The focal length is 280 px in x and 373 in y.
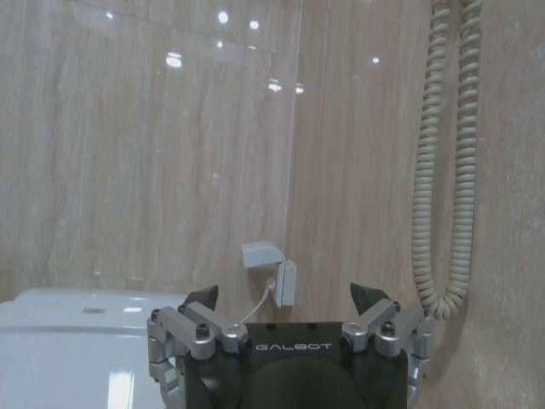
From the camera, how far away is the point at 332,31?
70.4 centimetres

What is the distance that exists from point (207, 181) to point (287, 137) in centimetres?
29.0

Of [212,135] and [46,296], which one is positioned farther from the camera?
[212,135]

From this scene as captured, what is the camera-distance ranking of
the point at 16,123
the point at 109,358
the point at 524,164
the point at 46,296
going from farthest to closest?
the point at 16,123
the point at 46,296
the point at 109,358
the point at 524,164

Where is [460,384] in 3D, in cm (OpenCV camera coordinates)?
(19.0, 13.8, 28.0)

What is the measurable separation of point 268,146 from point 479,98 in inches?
26.95

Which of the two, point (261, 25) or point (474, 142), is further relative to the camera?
point (261, 25)

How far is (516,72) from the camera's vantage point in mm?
249

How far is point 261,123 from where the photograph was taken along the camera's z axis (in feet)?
3.029

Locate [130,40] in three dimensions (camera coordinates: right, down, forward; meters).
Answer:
(-0.453, -0.387, 0.849)

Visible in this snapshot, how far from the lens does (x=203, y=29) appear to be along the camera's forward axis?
0.903 meters

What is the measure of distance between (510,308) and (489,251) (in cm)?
4.1

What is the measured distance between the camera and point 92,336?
52.9cm

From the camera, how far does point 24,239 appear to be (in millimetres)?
759

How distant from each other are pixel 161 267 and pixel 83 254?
8.52 inches

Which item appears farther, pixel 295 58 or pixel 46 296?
pixel 295 58

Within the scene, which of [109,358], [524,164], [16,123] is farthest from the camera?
[16,123]

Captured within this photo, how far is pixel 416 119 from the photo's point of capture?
1.235 ft

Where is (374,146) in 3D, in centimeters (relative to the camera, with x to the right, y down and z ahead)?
(17.1, -7.9, 47.8)

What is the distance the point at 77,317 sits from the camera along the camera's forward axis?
55.3cm

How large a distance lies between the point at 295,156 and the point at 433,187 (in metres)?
0.605

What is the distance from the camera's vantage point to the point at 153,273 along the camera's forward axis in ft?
2.730

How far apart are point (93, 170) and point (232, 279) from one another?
1.577 ft
